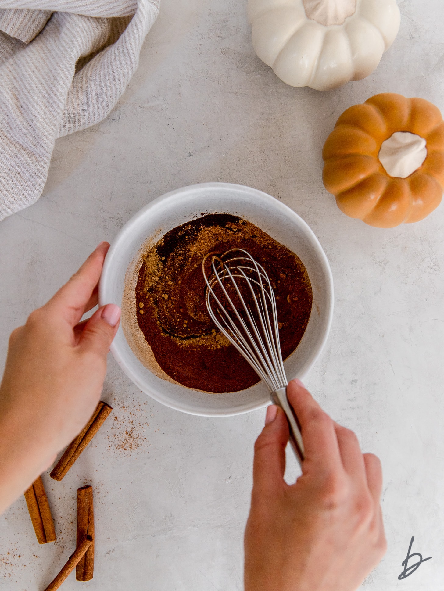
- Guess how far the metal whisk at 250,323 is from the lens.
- From the lens, the metal whisk at 250,323 is about 35.8 centimetres away.
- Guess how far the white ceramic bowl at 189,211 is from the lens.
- From the lens, the white ceramic bowl at 189,211 is about 35.3 centimetres away.
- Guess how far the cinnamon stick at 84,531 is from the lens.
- From the lens, the cinnamon stick at 84,531 is about 37.3 centimetres away.
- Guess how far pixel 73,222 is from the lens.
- From the lens, pixel 73,222 is about 38.4 centimetres away.
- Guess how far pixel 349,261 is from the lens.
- From the lens, pixel 349,261 is about 38.7 centimetres away.
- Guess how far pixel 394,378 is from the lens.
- From the lens, pixel 394,378 is about 39.1 centimetres away.
